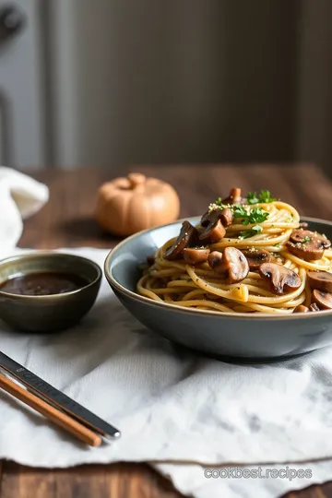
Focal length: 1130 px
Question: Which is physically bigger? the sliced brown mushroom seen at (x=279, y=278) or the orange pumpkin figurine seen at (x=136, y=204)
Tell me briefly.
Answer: The orange pumpkin figurine, at its longest.

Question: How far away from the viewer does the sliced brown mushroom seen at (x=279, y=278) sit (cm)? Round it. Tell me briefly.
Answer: Estimated at 90 cm.

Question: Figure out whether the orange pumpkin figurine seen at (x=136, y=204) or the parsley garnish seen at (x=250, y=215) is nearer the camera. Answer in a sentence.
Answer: The parsley garnish is closer.

